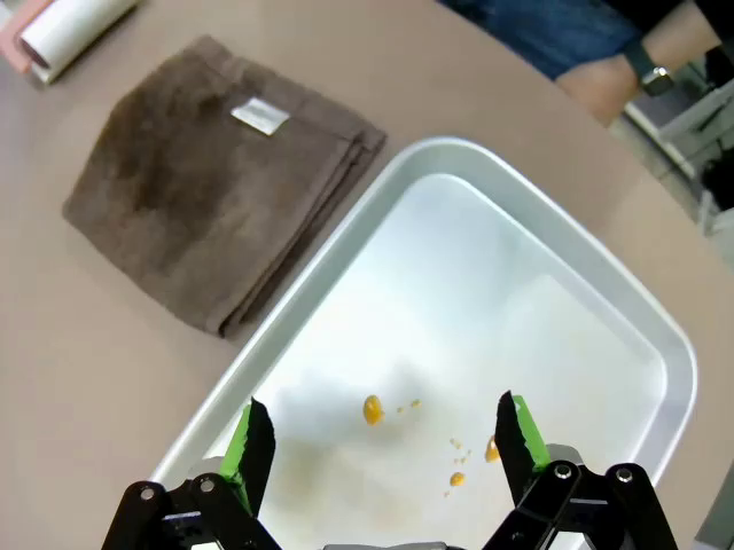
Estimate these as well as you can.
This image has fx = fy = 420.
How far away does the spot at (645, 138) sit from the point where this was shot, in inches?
Estimated at 50.0in.
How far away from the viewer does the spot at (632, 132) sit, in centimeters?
Close to 126.1cm.
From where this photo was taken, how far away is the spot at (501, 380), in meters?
Somewhere near 0.256m.
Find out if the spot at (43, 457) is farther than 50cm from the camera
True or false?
False.
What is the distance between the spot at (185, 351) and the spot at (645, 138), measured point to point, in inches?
They're about 65.5in apart.
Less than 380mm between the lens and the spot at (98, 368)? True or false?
True.
